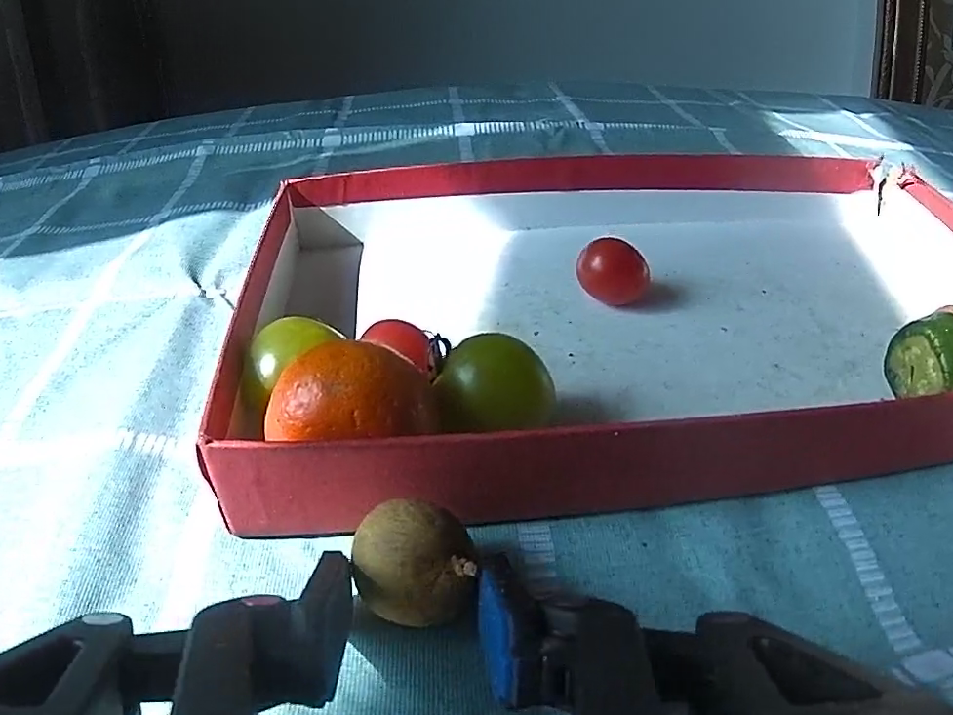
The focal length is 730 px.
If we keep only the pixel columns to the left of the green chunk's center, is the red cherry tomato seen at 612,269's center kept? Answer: Yes.
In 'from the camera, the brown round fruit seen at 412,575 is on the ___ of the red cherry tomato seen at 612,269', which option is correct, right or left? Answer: Left.
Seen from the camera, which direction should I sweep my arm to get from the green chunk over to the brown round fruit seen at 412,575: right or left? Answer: Left.
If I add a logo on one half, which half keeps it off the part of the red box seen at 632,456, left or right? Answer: Left.
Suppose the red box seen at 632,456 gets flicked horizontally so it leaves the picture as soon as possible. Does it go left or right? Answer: Right.
